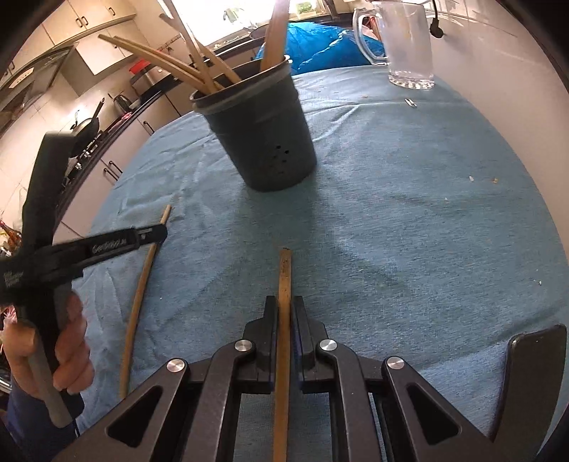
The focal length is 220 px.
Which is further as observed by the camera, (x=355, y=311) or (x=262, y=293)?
(x=262, y=293)

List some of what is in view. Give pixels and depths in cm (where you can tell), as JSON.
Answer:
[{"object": "glass mug", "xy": [409, 46]}, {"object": "flat wooden stick", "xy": [285, 277], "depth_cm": 13.4}, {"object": "black utensil holder", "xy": [263, 142], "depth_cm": 14.3}]

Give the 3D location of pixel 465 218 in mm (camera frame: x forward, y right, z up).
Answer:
(114, 133, 20)

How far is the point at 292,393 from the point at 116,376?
7.06 inches

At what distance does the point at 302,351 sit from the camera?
0.252 ft

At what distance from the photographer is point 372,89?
0.237 meters

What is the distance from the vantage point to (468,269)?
9.9 cm

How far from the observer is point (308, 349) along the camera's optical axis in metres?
0.078

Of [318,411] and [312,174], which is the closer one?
[318,411]

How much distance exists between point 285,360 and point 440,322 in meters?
0.091

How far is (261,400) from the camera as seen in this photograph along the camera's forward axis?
10.4 cm

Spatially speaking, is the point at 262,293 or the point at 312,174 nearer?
the point at 262,293

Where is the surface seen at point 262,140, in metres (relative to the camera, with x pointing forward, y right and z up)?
(0.142, -0.013, 0.075)

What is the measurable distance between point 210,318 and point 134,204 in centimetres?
25.8

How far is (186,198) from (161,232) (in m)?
0.052

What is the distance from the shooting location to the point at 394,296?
111 mm

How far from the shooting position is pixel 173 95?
1149 mm

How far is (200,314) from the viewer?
148mm
